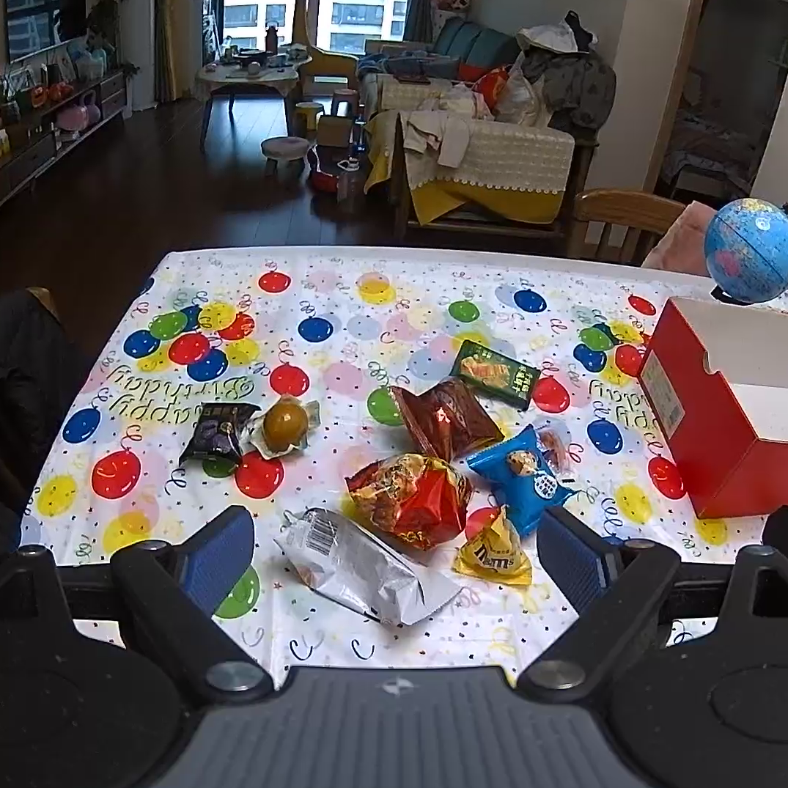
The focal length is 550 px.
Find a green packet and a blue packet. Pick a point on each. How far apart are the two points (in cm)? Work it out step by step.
Green packet: pixel (484, 369), depth ≈ 54.2 cm
Blue packet: pixel (513, 465), depth ≈ 43.2 cm
Gap in the image plane ≈ 8.0 cm
Depth gap = 54.2 − 43.2 = 11.0 cm
Distance = √(gap in the image plane² + depth gap²) = √(8.0² + 11.0²) = 13.6 cm
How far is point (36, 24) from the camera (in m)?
2.448
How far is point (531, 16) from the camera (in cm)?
263.2
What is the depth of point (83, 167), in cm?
286.6
